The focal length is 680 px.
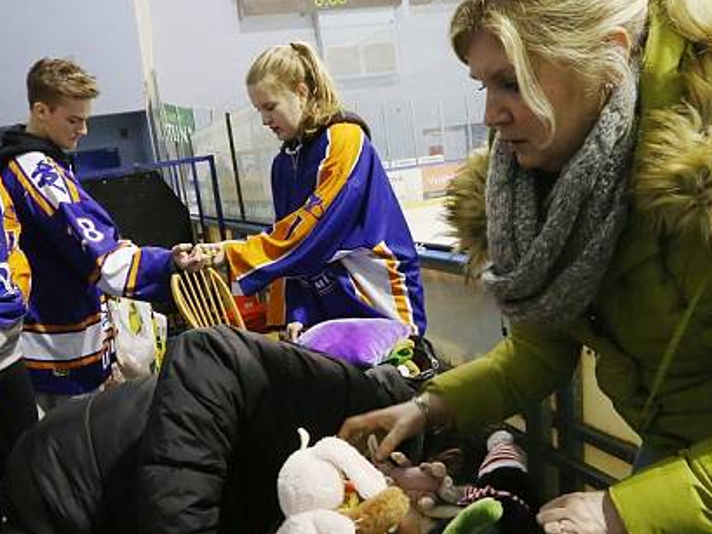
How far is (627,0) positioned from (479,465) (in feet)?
2.06

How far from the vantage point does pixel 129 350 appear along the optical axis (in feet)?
7.32

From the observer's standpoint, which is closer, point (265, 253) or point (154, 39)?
point (265, 253)

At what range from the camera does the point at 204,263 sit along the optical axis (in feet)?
6.46

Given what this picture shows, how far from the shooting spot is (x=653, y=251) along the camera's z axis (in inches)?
32.4

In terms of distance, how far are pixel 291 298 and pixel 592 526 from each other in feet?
4.60

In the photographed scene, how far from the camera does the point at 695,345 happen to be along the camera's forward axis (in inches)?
33.4

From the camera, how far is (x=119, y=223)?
447 cm

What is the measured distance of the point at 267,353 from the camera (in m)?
0.87

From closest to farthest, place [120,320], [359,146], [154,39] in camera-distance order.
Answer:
[359,146]
[120,320]
[154,39]

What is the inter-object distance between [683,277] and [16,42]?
45.7ft

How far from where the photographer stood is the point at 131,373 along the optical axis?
211cm

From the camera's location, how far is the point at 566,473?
75.5 inches

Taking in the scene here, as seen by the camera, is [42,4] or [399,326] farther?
[42,4]

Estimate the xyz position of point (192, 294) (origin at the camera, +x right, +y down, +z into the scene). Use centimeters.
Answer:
(-53, 9, 215)

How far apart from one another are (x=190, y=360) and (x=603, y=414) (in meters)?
1.35

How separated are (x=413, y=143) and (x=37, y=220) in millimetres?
7795

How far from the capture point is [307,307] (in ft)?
6.66

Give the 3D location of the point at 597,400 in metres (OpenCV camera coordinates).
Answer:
(0.61, 0.35, 1.84)

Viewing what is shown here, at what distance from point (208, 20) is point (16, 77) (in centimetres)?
420

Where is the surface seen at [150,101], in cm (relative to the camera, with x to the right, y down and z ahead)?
(-400, -317, 1311)

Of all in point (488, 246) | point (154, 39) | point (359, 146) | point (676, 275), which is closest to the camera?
point (676, 275)

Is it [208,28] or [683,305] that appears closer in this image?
[683,305]
